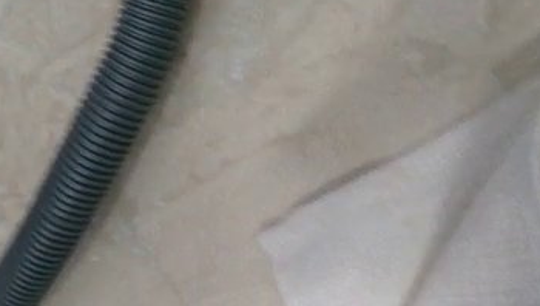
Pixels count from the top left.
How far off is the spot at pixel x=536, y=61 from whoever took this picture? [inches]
8.2 inches.

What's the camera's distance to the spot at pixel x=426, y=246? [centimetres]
22.4 centimetres.

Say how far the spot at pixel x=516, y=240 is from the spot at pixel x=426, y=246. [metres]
0.027 metres.

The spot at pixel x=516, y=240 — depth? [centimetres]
21.3 centimetres.

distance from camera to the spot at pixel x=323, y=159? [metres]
0.235 metres.

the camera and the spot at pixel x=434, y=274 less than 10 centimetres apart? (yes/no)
No.

